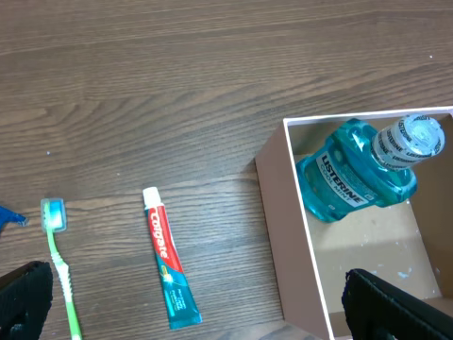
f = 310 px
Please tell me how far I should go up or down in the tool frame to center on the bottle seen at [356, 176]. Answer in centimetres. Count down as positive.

4.0

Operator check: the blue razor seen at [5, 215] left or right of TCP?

left

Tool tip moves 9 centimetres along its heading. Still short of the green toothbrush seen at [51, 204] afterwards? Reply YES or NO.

YES.

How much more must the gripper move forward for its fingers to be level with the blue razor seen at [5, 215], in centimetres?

19.6

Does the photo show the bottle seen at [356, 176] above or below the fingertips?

Above.

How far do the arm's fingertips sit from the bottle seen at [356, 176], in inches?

7.9

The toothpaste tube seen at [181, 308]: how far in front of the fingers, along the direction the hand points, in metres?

0.142

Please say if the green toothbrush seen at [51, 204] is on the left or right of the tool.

left

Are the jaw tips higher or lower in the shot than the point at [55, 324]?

Higher.

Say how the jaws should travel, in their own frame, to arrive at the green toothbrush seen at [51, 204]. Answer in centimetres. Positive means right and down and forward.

-15.4, 10.3, 20.5

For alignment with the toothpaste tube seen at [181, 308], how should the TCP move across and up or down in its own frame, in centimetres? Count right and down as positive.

-1.4, 18.5

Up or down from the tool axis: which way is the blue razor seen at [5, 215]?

down

